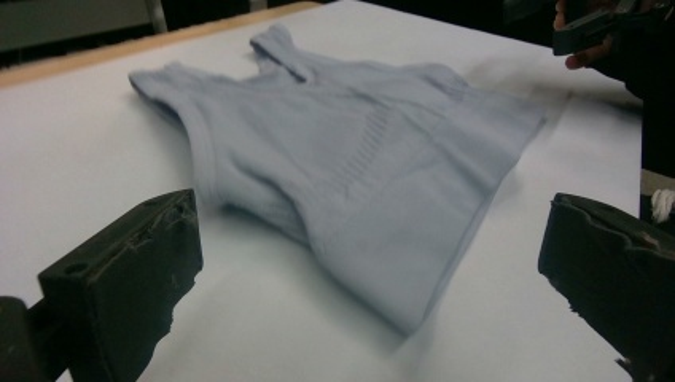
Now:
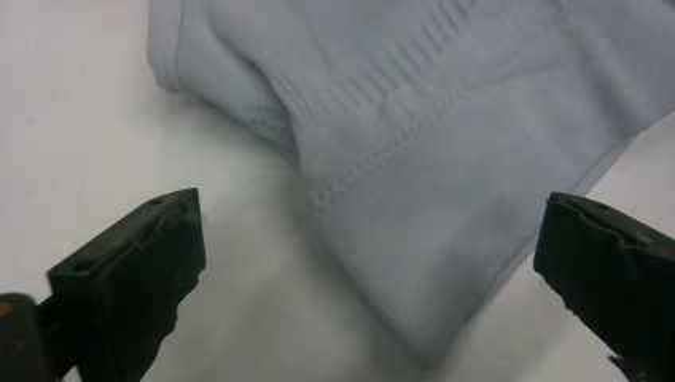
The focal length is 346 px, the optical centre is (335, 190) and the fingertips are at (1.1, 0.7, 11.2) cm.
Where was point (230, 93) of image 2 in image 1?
[253, 198]
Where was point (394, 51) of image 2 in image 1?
[345, 165]
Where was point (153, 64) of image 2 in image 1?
[200, 188]
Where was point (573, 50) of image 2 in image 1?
[442, 153]
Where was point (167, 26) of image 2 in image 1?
[207, 165]
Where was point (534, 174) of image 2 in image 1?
[442, 221]
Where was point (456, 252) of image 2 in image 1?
[410, 268]
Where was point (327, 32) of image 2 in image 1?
[303, 160]
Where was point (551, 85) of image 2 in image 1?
[436, 172]
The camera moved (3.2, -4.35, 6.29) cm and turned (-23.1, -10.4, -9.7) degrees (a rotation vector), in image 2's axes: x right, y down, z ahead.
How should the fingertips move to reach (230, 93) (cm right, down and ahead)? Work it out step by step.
Same point in image 1: (253, 198)
Lens distortion: small
Without the rotation = (253, 198) rotated by (23.1, 10.4, 9.7) degrees = (326, 44)
Disparity in x = 326 - 230 = 96 px
Pixels from centre = 326 - 335 = -9 px
Depth = (focal length * move right - pixels from centre * move ahead) / disparity = (346 * 3.2 - (-9) * 6.29) / 96 = (1107.2 - (-56.61)) / 96 = 1163.81 / 96 = 12.1 cm
Right of the camera = (x - centre x) * depth / focal length = (230 - 335) * 12.1 / 346 = -3.7 cm
Down from the camera = (y - centre y) * depth / focal length = (93 - 190) * 12.1 / 346 = -3.4 cm
Offset = (right, down, depth) - fingertips = (-3.7, -3.4, 12.1) - (1.1, 0.7, 11.2) = (-4.8, -4.1, 0.9) cm
Between the fingers? no
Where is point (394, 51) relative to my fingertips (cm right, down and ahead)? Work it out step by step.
Same point in image 1: (345, 165)
Lens distortion: small
Without the rotation = (345, 165) rotated by (23.1, 10.4, 9.7) degrees = (433, 18)
Disparity in x = 433 - 394 = 39 px
Pixels from centre = 433 - 335 = 98 px
Depth = (focal length * move right - pixels from centre * move ahead) / disparity = (346 * 3.2 - 98 * 6.29) / 39 = (1107.2 - 616.42) / 39 = 490.78 / 39 = 12.6 cm
Right of the camera = (x - centre x) * depth / focal length = (394 - 335) * 12.6 / 346 = 2.1 cm
Down from the camera = (y - centre y) * depth / focal length = (51 - 190) * 12.6 / 346 = -5.1 cm
Offset = (right, down, depth) - fingertips = (2.1, -5.1, 12.6) - (1.1, 0.7, 11.2) = (1.0, -5.8, 1.4) cm
Between the fingers? no
